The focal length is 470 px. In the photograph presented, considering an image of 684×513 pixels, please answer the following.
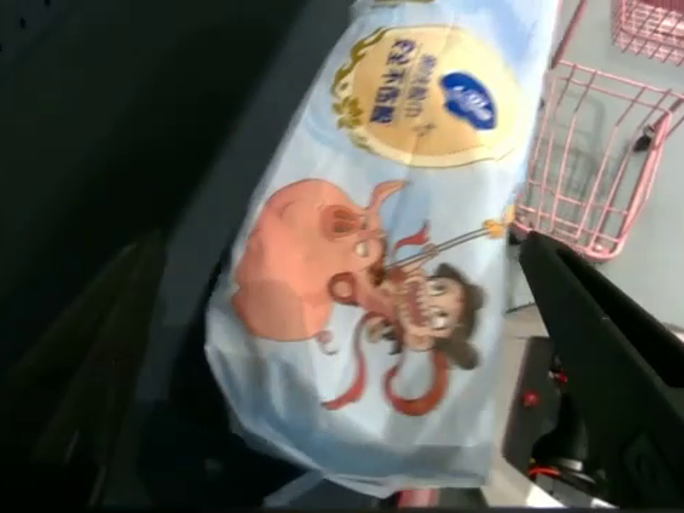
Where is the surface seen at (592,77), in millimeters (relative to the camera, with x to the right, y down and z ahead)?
(765, -550, 1497)

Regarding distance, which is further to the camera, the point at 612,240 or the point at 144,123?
the point at 612,240

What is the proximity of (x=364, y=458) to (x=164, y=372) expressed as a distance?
13.9 centimetres

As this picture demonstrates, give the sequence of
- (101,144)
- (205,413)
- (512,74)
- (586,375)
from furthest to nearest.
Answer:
(101,144) > (205,413) > (512,74) > (586,375)

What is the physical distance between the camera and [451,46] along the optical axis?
151 mm

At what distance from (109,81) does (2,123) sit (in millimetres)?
69

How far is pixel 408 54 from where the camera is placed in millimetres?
149

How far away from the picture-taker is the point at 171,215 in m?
0.253

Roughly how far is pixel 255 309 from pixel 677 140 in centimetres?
165.4

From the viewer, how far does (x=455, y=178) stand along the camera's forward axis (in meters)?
0.129

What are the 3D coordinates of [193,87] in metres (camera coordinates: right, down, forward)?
(-0.097, -0.110, 0.299)

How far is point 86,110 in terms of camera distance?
28.6cm

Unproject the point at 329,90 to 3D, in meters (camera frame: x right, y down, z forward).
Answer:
(-0.004, -0.053, 0.150)

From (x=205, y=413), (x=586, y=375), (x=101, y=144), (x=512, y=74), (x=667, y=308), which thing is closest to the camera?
(x=586, y=375)

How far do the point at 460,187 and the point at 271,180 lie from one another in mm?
53

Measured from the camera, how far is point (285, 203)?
13.0 centimetres

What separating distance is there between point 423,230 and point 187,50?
267mm

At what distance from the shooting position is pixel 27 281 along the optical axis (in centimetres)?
23.6

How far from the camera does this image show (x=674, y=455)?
0.077 m

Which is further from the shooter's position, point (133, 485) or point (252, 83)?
point (252, 83)

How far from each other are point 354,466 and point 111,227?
0.208 metres

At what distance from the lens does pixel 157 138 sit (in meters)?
0.279

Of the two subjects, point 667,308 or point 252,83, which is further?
point 667,308
